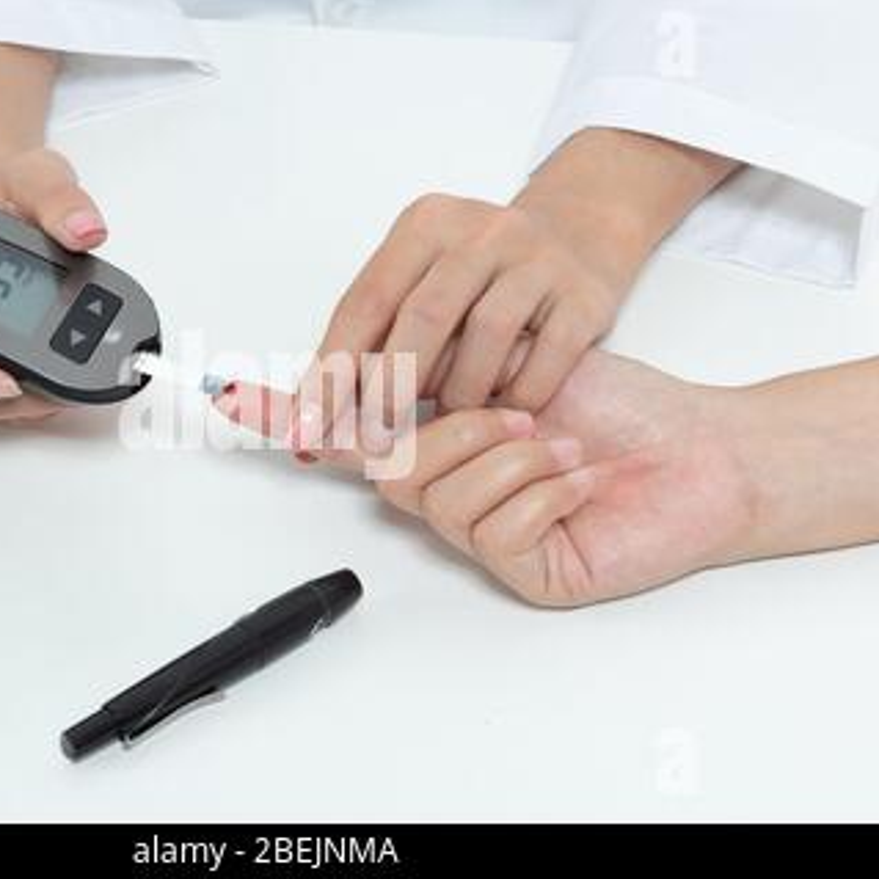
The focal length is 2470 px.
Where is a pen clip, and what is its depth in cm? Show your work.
Pixel: (169, 717)
Endpoints: (122, 742), (221, 690)
Span in pixels = √((221 − 122)² + (742 − 690)²) = 112 px
Real span ≈ 3.4 cm
Distance from the camera = focal length × real span / span in pixels = 2470 × 3.4 / 112 = 75.0 cm
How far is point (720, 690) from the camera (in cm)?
75.8
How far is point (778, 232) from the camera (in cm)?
90.2
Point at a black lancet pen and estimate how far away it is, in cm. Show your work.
Pixel: (216, 662)
Endpoints: (64, 753), (356, 580)
Span in pixels = √((356 − 64)² + (753 − 580)²) = 339 px
Real span ≈ 10.3 cm
Distance from the camera = focal length × real span / span in pixels = 2470 × 10.3 / 339 = 75.0 cm
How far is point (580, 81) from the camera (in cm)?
93.5
